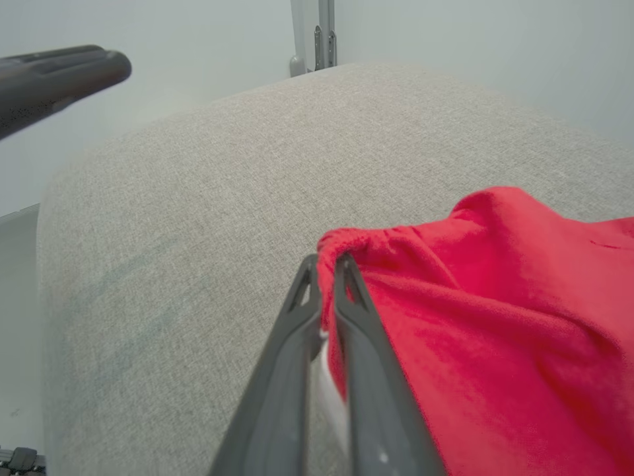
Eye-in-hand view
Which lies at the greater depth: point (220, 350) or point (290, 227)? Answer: Point (290, 227)
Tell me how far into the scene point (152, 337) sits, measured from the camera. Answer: 17.8 centimetres
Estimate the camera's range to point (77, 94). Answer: 11.2 centimetres
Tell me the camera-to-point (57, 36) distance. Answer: 55.3 centimetres
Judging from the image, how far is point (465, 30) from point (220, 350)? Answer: 78.2 centimetres
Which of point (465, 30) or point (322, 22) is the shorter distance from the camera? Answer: Point (465, 30)
